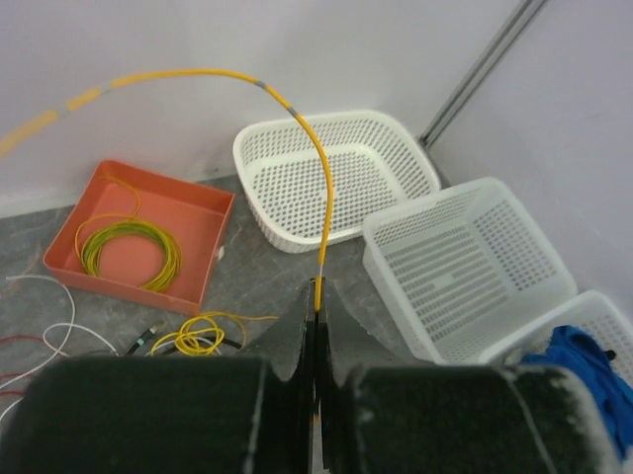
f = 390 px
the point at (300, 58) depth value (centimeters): 57.4
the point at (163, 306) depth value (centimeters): 52.8
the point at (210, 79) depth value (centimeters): 53.4
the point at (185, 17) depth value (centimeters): 44.4
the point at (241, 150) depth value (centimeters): 62.5
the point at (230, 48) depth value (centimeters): 50.8
